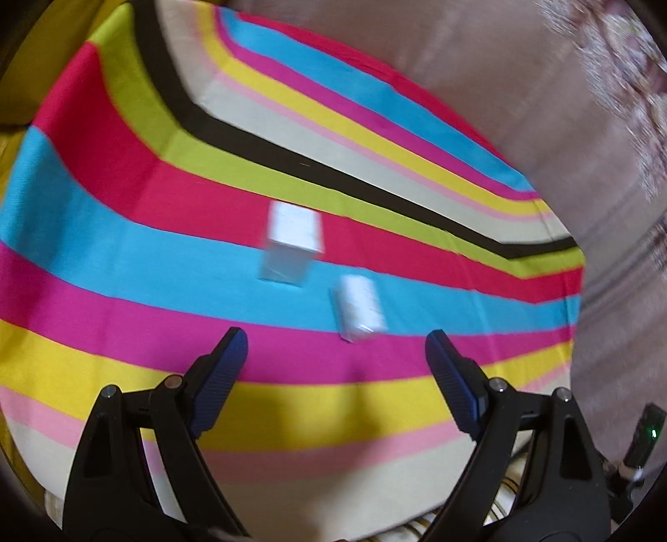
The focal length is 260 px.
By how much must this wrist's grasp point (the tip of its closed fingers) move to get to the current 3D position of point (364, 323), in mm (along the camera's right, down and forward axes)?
(19, 9, 49)

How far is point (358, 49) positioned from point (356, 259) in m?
0.39

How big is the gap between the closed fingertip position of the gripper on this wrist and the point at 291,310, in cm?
6.3

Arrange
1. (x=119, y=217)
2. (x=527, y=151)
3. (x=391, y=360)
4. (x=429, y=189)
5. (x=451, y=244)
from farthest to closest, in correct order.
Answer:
1. (x=527, y=151)
2. (x=429, y=189)
3. (x=451, y=244)
4. (x=391, y=360)
5. (x=119, y=217)

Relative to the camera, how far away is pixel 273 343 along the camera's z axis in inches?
6.45

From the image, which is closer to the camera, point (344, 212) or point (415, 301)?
point (415, 301)

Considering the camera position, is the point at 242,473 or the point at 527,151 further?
the point at 527,151

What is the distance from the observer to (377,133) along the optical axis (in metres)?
0.40

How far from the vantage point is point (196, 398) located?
6.5cm

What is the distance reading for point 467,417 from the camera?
0.07 meters

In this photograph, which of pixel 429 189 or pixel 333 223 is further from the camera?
pixel 429 189

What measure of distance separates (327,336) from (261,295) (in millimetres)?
57

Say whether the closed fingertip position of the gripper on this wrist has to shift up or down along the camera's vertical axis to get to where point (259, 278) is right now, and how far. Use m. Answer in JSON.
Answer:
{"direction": "up", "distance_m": 0.022}

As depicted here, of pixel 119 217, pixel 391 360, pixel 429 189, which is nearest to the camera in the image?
pixel 119 217

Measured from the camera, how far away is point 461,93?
409 millimetres

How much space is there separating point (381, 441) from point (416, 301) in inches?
5.72

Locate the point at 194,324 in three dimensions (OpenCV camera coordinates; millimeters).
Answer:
(-92, 41, 144)

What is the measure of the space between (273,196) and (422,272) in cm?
18.3

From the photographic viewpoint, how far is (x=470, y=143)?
0.49 meters

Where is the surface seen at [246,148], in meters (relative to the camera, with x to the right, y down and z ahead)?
(-0.098, -0.122, 0.247)

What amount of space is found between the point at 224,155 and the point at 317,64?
0.841ft

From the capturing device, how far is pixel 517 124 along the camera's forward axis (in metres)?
0.44

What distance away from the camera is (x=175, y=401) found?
2.38 inches

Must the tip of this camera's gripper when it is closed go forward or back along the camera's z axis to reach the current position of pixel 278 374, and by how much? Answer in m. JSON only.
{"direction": "forward", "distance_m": 0.023}

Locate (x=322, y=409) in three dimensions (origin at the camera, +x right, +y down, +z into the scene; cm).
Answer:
(-1.0, 9.9, 15.2)

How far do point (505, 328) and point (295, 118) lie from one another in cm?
42.7

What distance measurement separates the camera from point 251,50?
0.28m
